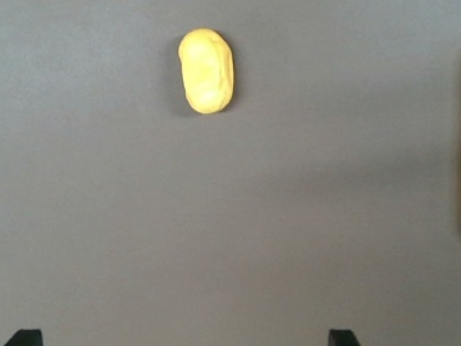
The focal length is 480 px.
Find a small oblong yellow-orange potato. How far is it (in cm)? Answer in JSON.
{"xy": [206, 55], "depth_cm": 51.1}
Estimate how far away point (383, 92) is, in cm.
56.7
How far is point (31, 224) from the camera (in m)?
0.614
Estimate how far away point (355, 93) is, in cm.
56.9
